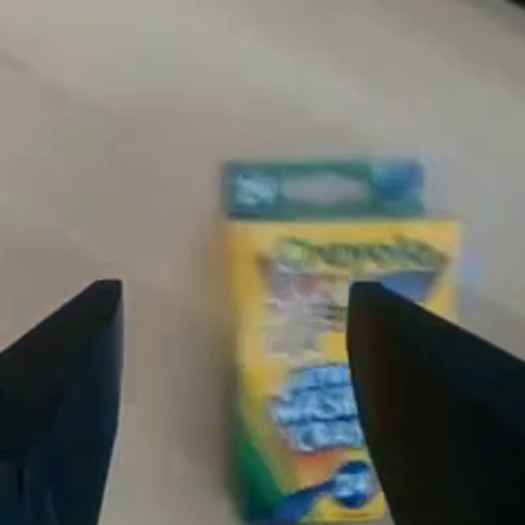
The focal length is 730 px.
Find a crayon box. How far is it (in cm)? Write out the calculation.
Pixel: (325, 345)
Edge pixels: (340, 162), (352, 523)
Span in the image = √((352 − 340)² + (523 − 162)²) = 361 px
Real span ≈ 11.8 cm
Depth = focal length × real span ÷ span in the image = 730 × 11.8 ÷ 361 = 23.9 cm
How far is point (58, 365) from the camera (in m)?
0.080
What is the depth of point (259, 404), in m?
0.226
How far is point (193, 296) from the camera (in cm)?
25.1
